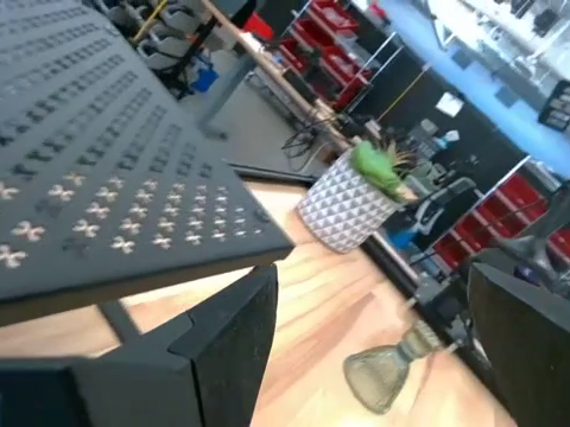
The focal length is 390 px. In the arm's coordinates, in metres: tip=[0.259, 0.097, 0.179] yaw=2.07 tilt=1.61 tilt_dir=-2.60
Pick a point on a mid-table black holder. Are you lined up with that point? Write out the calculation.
Mid-table black holder: pixel (109, 212)
Spot straight below the gripper: (263, 387)
Gap right in the image ≈ -0.074 m
Gap up in the image ≈ 0.025 m
Image right, in the arm's axes = (cos(yaw), sin(yaw)) = (cos(2.07), sin(2.07)) = (-0.479, 0.878)
Image up, in the arm's axes = (-sin(yaw), cos(yaw)) = (-0.878, -0.479)
Move = gap right × image right + gap up × image up = -0.074 × (-0.479, 0.878) + 0.025 × (-0.878, -0.479) = (0.013, -0.077) m
Target = tip + move = (0.259, 0.097) + (0.013, -0.077) = (0.272, 0.020) m
Length of the move = √(0.013² + (-0.077)²) = 0.078 m
Lined up (within 0.02 m)? 0.078 ≥ 0.02, so no
